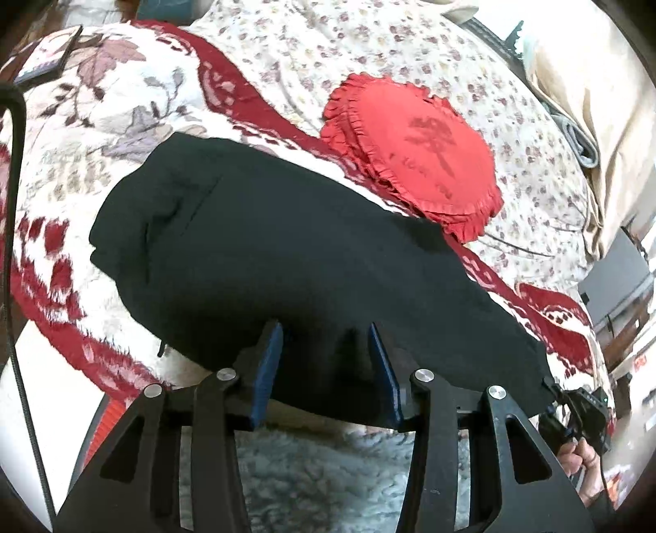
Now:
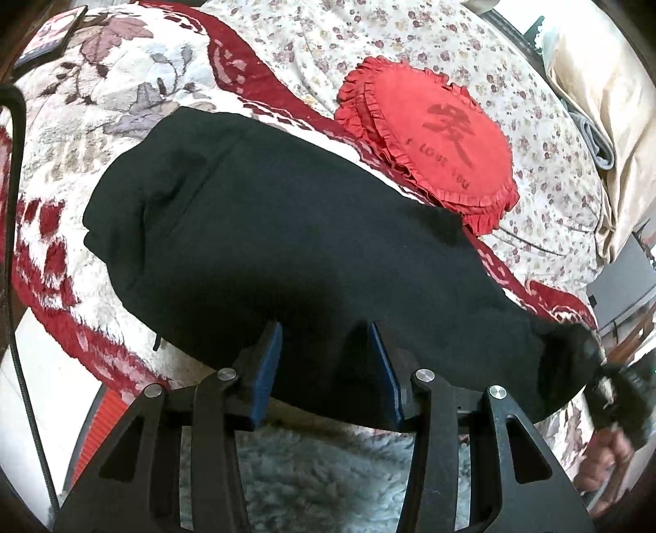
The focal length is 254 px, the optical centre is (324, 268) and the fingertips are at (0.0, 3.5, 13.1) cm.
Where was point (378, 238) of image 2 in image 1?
[365, 249]
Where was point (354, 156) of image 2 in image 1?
[338, 174]
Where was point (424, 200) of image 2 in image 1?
[407, 212]
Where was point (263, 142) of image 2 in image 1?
[252, 166]
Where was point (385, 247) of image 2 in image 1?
[373, 257]
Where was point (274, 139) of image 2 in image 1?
[262, 163]
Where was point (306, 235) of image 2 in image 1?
[300, 247]
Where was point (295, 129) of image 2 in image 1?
[282, 150]
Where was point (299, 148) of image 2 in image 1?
[286, 170]
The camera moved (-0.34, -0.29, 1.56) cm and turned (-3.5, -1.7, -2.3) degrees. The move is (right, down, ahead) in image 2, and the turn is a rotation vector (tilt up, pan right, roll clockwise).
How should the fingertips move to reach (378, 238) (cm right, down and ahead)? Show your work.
Match in image 1: (365, 249)
Lens distortion: small
With the camera's turn undone = (365, 249) rotated by (3.5, 1.7, 2.3) degrees = (374, 235)
Shift in x = 374 - 378 = -4 px, too small to triangulate
Depth by eye ≈ 15.6 cm
Right of the camera = (x - centre x) × depth / focal length = (378 - 324) × 15.6 / 254 = 3.3 cm
Down from the camera = (y - centre y) × depth / focal length = (238 - 268) × 15.6 / 254 = -1.8 cm
From the fingertips = (right, down, depth) - fingertips = (3.3, -1.8, 15.6) - (0.0, 3.5, 13.1) = (3.3, -5.3, 2.5) cm
Between the fingers? no
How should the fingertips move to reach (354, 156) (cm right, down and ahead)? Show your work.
Match in image 1: (338, 174)
Lens distortion: small
With the camera's turn undone = (338, 174) rotated by (3.5, 1.7, 2.3) degrees = (350, 157)
Shift in x = 350 - 354 = -4 px, too small to triangulate
Depth by eye ≈ 27.7 cm
Right of the camera ≈ 3.4 cm
Down from the camera ≈ -13.2 cm
From the fingertips = (right, down, depth) - fingertips = (3.4, -13.2, 27.7) - (0.0, 3.5, 13.1) = (3.4, -16.7, 14.6) cm
Between the fingers? no
